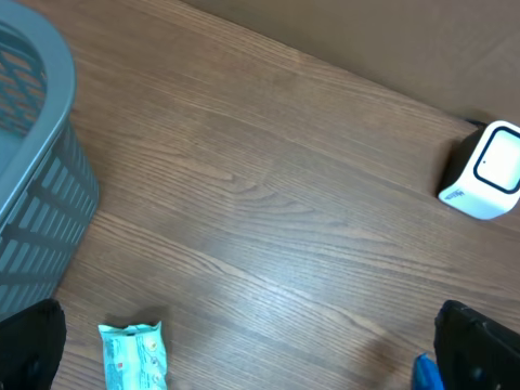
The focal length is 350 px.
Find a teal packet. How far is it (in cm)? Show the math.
Location: (133, 346)
Endpoints: (104, 358), (166, 356)
Apparent size = sqrt((166 - 104)^2 + (358 - 356)^2) = 62 px
True size ≈ 7.3 cm
Depth = focal length * true size / apparent size = 350 * 7.3 / 62 = 41.2 cm
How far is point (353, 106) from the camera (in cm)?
58.2
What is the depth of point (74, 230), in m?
0.397
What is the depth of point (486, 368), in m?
0.068
